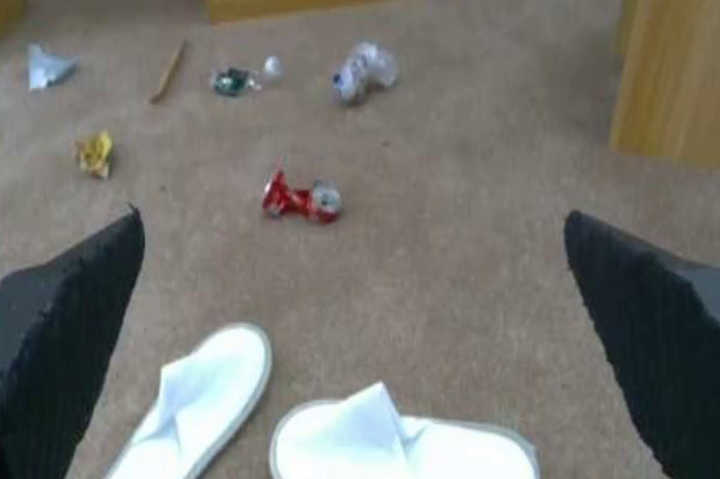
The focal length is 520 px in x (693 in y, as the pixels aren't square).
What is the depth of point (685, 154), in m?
0.822
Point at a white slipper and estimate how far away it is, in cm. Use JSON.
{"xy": [212, 389], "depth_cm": 61.2}
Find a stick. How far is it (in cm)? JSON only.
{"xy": [172, 65], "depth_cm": 125.0}
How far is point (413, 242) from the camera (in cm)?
77.9
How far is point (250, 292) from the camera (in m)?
0.746
